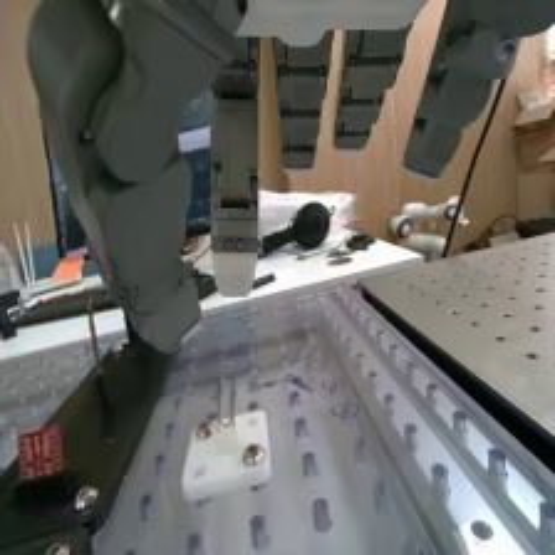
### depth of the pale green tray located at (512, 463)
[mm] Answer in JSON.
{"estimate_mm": null}

### Is the surface at (467, 467) or is the surface at (506, 224) the farther one from the camera? Answer in JSON.
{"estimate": "surface at (506, 224)"}

### How far away from the viewer does the white block located at (214, 469) sit? [mm] Answer in JSON.
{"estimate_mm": 151}

